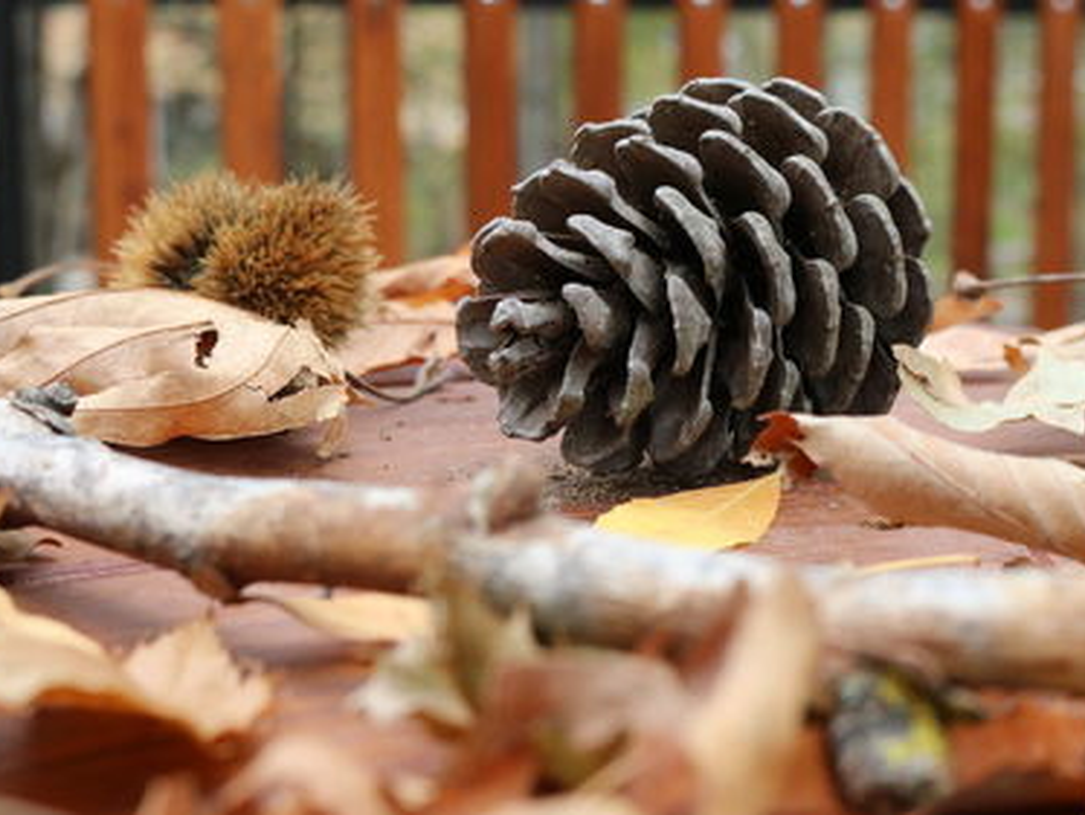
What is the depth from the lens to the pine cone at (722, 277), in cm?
76.0
